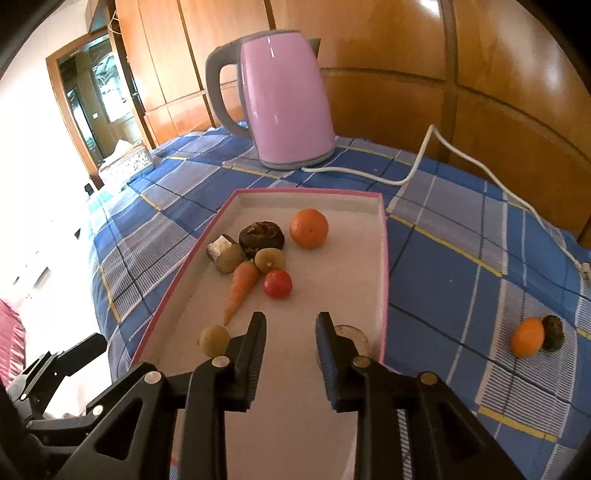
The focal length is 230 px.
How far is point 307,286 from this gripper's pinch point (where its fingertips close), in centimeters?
7.8

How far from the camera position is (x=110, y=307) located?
22.7 cm

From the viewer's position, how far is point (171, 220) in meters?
0.330

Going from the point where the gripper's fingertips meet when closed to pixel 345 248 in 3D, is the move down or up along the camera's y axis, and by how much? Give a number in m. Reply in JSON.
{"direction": "up", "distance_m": 0.046}

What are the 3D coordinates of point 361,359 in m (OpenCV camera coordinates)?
(0.027, 0.039, 0.077)

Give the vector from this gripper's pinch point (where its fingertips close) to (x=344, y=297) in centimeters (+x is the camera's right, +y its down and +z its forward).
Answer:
(4.5, -0.2, 6.1)

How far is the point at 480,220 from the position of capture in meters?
0.230

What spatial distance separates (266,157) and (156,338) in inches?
12.51

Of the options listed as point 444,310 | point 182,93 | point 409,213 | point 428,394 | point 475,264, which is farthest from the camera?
point 182,93

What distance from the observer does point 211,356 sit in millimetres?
162

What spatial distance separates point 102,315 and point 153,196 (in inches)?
11.62

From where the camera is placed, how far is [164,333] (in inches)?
7.17

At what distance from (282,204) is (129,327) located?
24.0 cm

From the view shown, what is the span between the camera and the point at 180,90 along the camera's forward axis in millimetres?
662

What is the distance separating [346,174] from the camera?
0.320m

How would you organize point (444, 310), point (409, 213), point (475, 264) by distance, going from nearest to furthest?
point (444, 310)
point (475, 264)
point (409, 213)

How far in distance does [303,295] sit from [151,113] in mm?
1396

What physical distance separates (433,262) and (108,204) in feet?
2.404

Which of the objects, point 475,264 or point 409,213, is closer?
point 475,264

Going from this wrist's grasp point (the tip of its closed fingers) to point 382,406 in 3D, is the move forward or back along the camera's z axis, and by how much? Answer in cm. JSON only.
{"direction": "back", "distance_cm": 7.7}

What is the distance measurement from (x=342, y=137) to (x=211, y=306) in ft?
1.329

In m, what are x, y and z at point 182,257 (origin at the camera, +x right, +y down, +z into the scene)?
(-0.135, 0.000, 0.261)

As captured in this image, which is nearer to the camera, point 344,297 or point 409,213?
point 344,297

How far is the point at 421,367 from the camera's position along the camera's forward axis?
0.144 m

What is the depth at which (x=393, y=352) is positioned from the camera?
0.516ft

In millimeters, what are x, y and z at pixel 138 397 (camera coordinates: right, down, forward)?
(-50, 46, 51)
